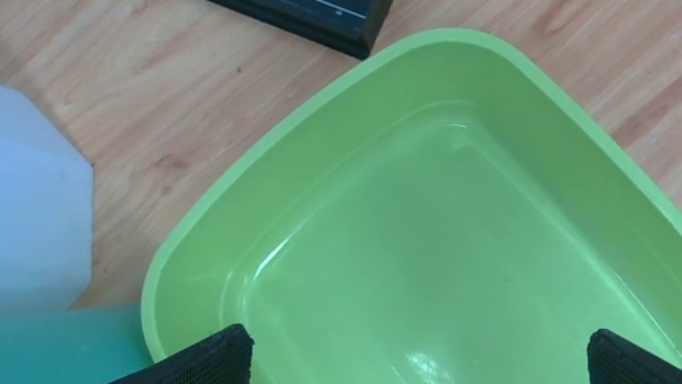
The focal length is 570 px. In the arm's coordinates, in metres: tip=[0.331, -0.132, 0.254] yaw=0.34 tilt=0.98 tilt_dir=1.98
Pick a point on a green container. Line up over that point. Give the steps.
Green container: pixel (439, 230)
Where the gripper would land: (456, 328)
Offset right in the image ≈ -0.013 m
Offset up in the image ≈ 0.067 m
Image right, in the arm's axes = (cos(yaw), sin(yaw)) = (cos(0.34), sin(0.34)) = (0.943, 0.333)
Image up, in the arm's axes = (-sin(yaw), cos(yaw)) = (-0.333, 0.943)
Move = offset right · image right + offset up · image up = -0.013 · (0.943, 0.333) + 0.067 · (-0.333, 0.943) = (-0.035, 0.059) m
Target = tip + move = (0.331, -0.132) + (-0.035, 0.059) = (0.296, -0.073) m
Length of the move = √((-0.035)² + 0.059²) = 0.069 m
Lined up already (within 0.02 m)? 0.069 ≥ 0.02, so no
